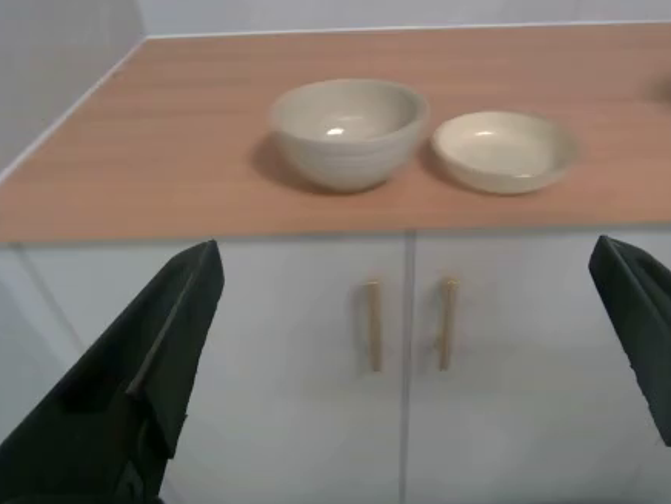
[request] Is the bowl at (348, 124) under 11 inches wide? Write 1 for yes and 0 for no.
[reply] 1
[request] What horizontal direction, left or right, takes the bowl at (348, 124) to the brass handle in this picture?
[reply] Right.
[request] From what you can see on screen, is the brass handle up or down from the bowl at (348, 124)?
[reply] Down.
